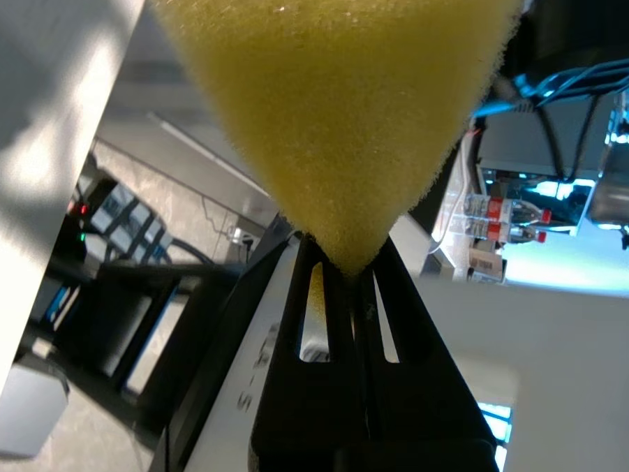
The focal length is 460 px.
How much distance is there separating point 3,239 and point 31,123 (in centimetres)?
5.4

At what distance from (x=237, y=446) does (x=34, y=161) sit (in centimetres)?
19.6

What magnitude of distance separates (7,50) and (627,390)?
279 mm

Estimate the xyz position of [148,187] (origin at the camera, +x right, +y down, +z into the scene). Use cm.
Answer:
(-46.0, -13.4, 124.8)

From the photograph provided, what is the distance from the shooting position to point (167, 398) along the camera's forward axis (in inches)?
14.48

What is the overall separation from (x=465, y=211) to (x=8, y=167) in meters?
1.154

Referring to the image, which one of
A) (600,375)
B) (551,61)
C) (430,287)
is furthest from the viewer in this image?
(551,61)

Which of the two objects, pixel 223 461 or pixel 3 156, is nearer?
pixel 3 156

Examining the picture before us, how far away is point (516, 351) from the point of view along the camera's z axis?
0.195 m

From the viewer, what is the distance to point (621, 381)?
16.5 cm

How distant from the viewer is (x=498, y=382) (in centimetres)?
19.2

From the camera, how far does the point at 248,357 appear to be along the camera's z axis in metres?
0.312

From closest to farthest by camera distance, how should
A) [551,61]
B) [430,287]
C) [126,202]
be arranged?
[430,287] → [551,61] → [126,202]

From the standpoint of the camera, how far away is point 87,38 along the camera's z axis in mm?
219

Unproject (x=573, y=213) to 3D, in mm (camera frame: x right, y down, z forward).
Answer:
(662, -58, 1159)

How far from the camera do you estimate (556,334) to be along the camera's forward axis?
18.9 cm

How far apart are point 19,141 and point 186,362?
0.778 ft

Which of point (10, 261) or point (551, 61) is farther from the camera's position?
point (551, 61)

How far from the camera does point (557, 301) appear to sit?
0.196 metres

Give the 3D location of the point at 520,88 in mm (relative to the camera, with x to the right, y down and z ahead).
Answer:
(174, -125, 384)

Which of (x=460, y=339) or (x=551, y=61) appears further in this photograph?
(x=551, y=61)

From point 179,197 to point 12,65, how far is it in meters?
1.185

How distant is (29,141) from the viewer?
0.203 meters
